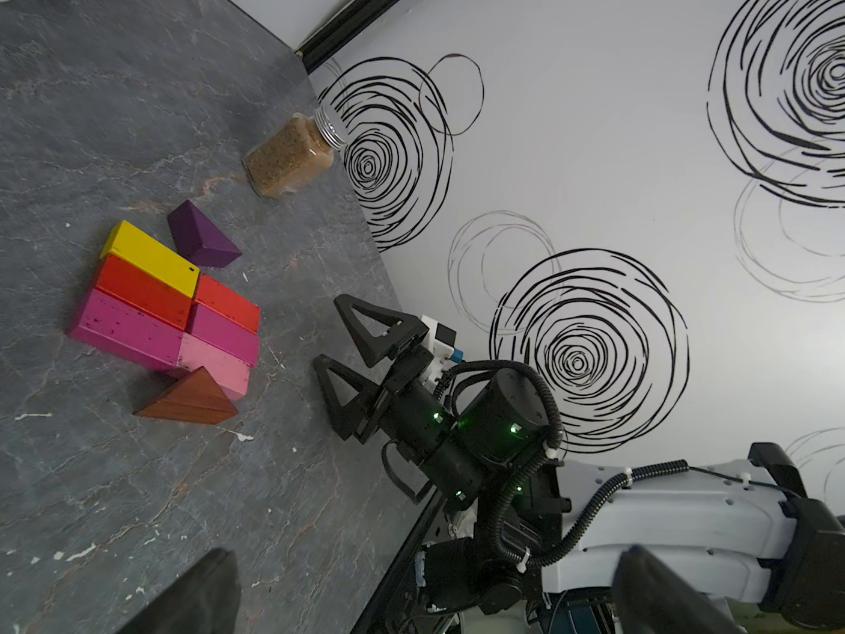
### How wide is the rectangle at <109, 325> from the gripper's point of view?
3.1cm

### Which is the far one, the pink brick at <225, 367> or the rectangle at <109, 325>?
the pink brick

